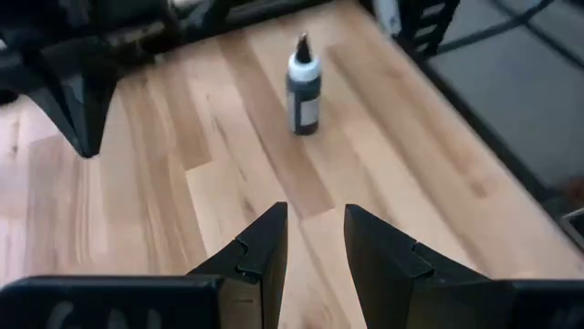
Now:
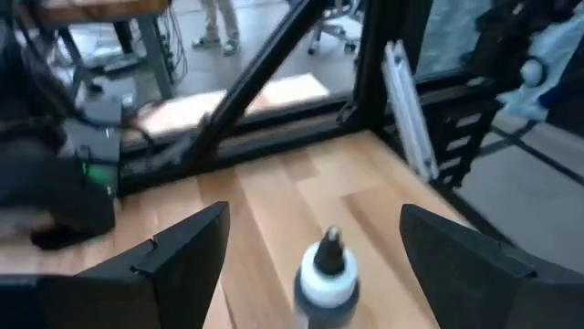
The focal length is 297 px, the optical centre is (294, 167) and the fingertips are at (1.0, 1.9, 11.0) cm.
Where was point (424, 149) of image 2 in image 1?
[390, 7]
